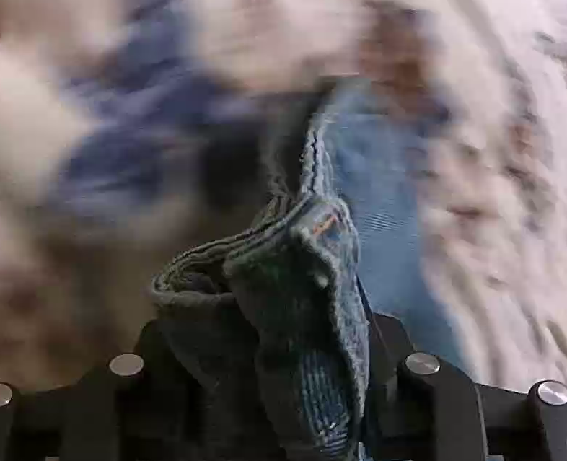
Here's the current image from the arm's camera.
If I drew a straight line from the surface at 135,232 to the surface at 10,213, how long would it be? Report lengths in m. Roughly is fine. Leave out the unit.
0.05
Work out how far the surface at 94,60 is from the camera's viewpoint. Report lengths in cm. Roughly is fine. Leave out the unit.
18
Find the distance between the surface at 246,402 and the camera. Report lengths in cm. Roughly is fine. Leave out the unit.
8
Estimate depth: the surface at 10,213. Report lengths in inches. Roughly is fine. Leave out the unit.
6
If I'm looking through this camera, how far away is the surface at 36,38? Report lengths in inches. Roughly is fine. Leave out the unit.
6
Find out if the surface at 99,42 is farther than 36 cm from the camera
Nope.
